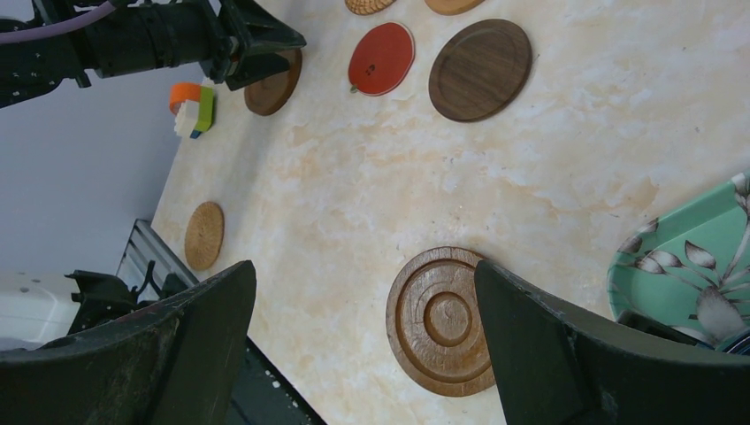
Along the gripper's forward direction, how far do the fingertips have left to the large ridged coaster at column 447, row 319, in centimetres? 5 cm
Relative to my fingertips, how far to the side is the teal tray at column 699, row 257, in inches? Right by 7 in
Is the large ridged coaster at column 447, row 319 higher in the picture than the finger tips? No
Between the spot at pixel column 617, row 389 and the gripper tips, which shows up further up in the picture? The gripper tips
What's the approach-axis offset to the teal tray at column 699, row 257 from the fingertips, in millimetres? 36 mm
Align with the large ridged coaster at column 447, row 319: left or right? Right
